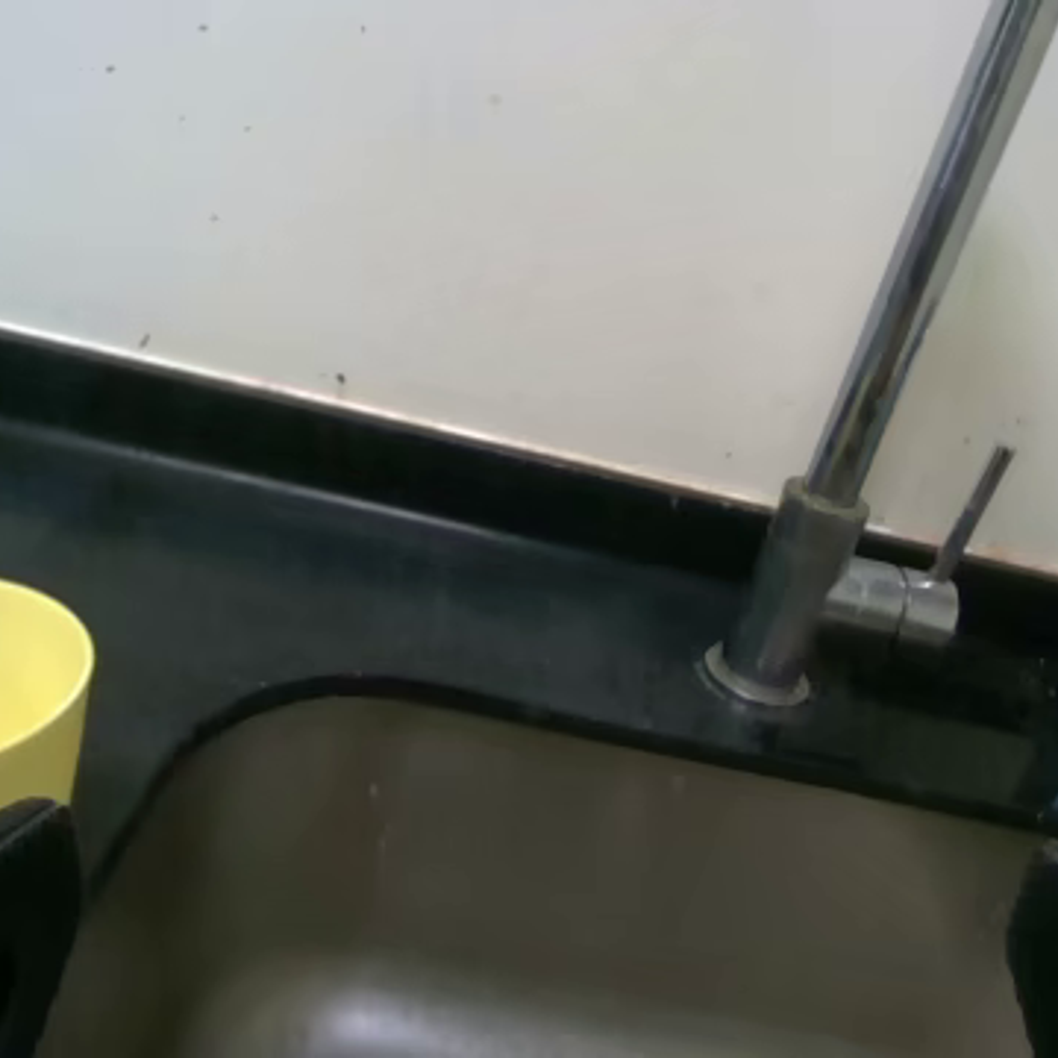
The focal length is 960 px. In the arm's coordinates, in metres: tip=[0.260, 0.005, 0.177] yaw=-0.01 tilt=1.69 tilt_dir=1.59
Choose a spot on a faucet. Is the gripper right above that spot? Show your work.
Faucet: pixel (874, 383)
Spot straight below the gripper: below the image
Offset right in the image ≈ 0.116 m
Offset up in the image ≈ 0.308 m
Image right, in the arm's axes = (cos(yaw), sin(yaw)) = (cos(-0.01), sin(-0.01)) = (1.000, -0.010)
Image up, in the arm's axes = (-sin(yaw), cos(yaw)) = (0.010, 1.000)
Move = offset right × image right + offset up × image up = 0.116 × (1.000, -0.010) + 0.308 × (0.010, 1.000) = (0.119, 0.307) m
Goal = tip + move = (0.260, 0.005) + (0.119, 0.307) = (0.379, 0.312) m
Distance to move = √(0.119² + 0.307²) = 0.329 m
Lined up (within 0.02 m)? 0.329 ≥ 0.02, so no
